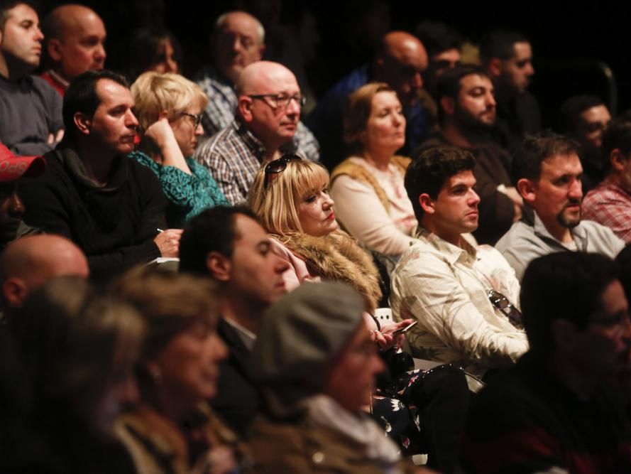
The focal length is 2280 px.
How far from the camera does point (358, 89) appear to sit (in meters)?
11.9

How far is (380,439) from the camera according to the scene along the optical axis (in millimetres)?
5258

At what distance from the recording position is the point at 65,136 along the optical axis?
8708mm

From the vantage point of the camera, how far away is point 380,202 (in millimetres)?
10735

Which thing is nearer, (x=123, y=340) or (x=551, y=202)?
(x=123, y=340)

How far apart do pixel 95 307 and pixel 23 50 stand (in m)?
5.68

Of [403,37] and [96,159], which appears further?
[403,37]

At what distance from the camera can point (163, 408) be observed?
4.95 m

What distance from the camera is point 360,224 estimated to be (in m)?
10.5

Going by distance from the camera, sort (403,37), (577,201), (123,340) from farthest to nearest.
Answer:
(403,37) > (577,201) > (123,340)

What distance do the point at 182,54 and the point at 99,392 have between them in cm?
903

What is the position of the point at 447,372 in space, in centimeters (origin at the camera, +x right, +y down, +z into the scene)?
(47, 48, 810)

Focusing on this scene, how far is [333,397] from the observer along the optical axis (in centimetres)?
518

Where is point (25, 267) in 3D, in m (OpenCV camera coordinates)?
(-0.75, 0.08, 5.91)

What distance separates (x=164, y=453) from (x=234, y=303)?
1596 mm

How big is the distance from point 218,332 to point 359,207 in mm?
4473

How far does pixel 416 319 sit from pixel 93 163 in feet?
4.47

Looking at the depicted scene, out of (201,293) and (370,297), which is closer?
(201,293)

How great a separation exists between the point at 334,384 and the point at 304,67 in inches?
365

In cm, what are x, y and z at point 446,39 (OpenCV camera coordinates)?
(80, -120, 1389)

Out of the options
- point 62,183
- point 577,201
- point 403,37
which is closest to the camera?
point 62,183

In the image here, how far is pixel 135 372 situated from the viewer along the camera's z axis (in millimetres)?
4921

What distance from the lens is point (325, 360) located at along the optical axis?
506 centimetres
